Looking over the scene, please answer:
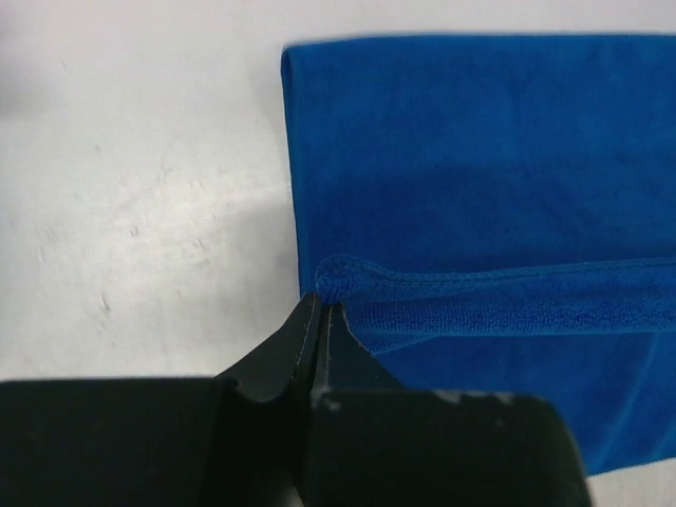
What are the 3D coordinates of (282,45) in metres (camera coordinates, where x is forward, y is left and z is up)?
(0.250, 0.032, 0.129)

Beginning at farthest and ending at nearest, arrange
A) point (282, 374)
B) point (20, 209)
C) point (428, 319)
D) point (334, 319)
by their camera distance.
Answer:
point (20, 209)
point (428, 319)
point (334, 319)
point (282, 374)

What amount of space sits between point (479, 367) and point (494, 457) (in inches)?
10.36

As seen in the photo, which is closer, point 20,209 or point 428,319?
point 428,319

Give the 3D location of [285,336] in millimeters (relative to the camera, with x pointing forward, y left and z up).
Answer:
(102, 12, -19)

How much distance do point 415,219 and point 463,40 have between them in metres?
0.117

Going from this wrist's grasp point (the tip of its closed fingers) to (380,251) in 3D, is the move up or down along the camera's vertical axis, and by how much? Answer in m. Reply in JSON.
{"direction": "up", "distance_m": 0.021}

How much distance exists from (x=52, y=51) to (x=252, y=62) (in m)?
0.111

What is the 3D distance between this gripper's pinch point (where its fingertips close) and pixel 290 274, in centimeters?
11.2

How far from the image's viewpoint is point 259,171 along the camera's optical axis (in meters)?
0.252

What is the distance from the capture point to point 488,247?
0.266 meters

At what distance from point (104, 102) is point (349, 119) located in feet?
0.466

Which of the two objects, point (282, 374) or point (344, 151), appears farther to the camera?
point (344, 151)

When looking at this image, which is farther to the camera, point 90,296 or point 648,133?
point 648,133

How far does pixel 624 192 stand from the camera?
280 mm

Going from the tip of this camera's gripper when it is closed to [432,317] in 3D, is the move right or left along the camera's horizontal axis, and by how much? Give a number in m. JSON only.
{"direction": "right", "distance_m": 0.045}

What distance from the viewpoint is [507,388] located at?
0.277 metres

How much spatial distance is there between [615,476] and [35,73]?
467mm

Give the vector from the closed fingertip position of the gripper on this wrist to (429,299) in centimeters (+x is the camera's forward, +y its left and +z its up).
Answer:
(2.3, -4.4, 0.0)

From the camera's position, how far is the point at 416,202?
10.23 inches

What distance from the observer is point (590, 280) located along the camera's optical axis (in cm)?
19.8

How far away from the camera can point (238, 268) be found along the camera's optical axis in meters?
0.253

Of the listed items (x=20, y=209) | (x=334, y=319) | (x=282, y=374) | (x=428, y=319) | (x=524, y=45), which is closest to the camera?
(x=282, y=374)

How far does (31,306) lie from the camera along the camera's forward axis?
23.5 cm

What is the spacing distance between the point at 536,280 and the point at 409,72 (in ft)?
0.490

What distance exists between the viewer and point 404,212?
0.849 feet

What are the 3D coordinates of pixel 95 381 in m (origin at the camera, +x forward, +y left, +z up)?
(0.033, 0.020, -0.010)
